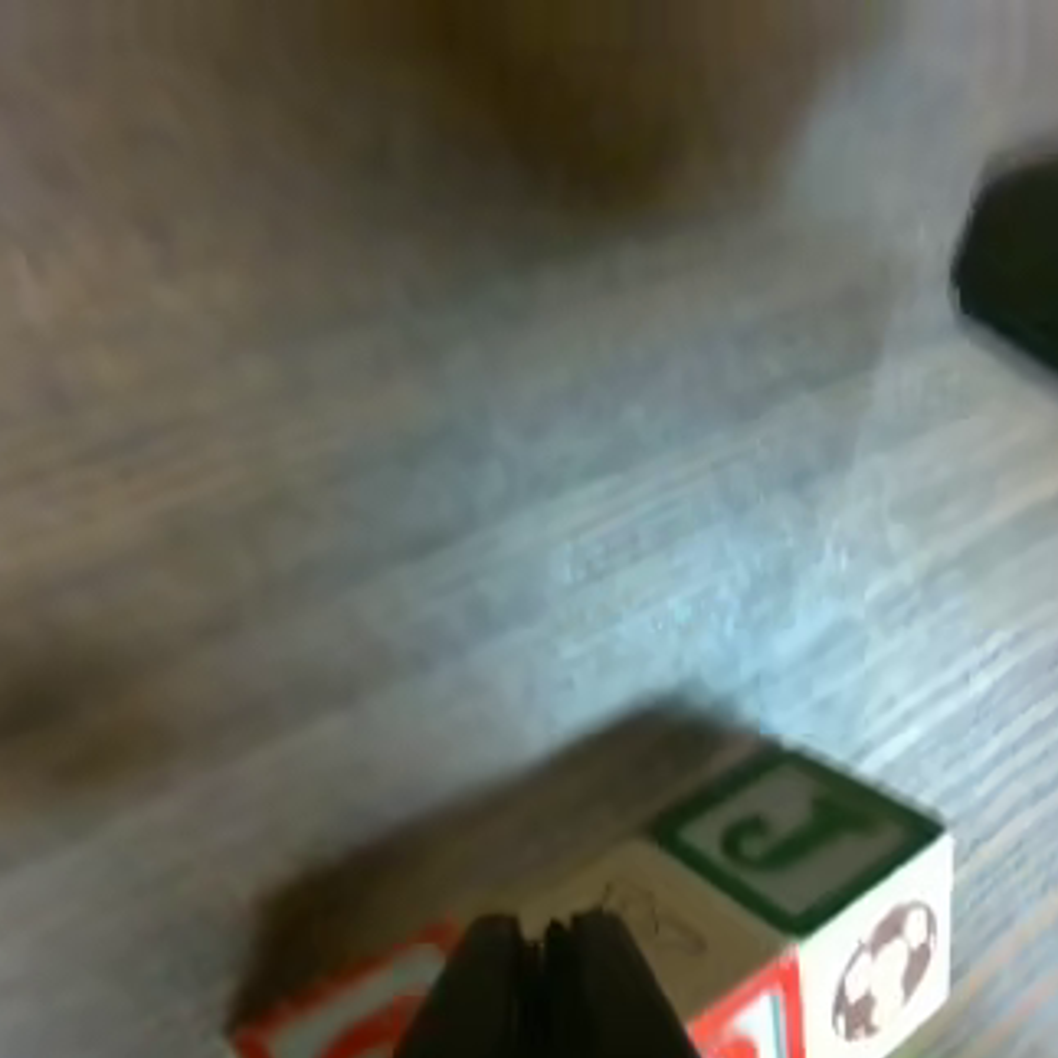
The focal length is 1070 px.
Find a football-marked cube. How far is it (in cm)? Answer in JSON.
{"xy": [807, 846], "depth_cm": 13.9}
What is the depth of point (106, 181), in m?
0.086
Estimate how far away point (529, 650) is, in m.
0.126
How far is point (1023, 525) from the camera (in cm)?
18.2
